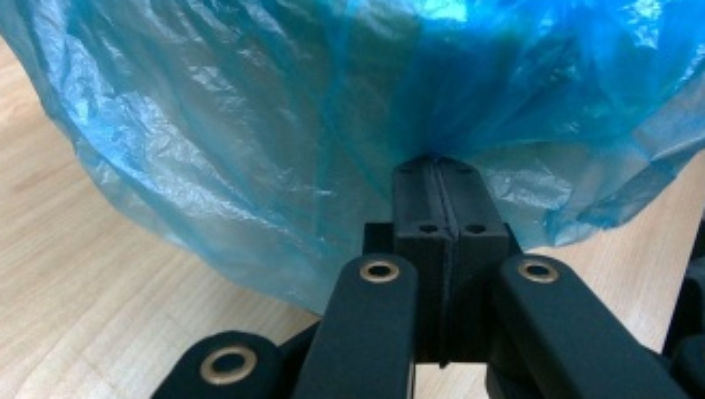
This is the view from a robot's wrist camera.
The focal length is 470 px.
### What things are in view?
Blue plastic bag, black gripper, wooden surface

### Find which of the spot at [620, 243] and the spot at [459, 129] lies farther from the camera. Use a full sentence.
Of the spot at [620, 243] and the spot at [459, 129], the one sitting further away is the spot at [620, 243].

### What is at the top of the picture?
A translucent blue plastic bag

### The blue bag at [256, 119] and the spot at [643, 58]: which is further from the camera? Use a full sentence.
Comparing the spot at [643, 58] and the blue bag at [256, 119], the more distant object is the blue bag at [256, 119].

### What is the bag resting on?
The bag is on a light wooden surface.

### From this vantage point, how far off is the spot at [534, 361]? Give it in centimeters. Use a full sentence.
The estimated depth of the spot at [534, 361] from the camera is 6.0 cm.

